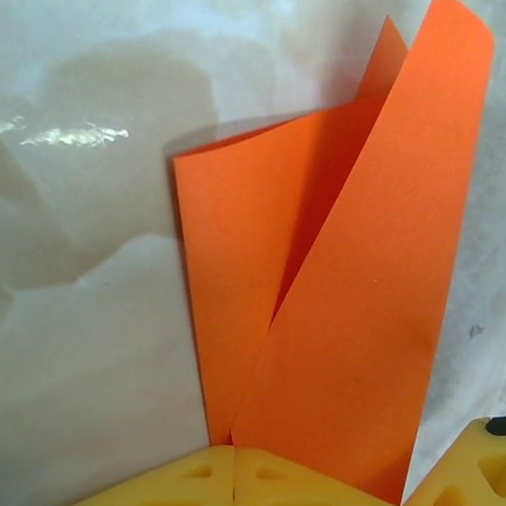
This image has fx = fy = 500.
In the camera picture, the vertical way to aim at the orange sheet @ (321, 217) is up.
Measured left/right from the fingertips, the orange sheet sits 1.5 cm right.
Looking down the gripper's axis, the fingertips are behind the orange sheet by 1.5 cm.
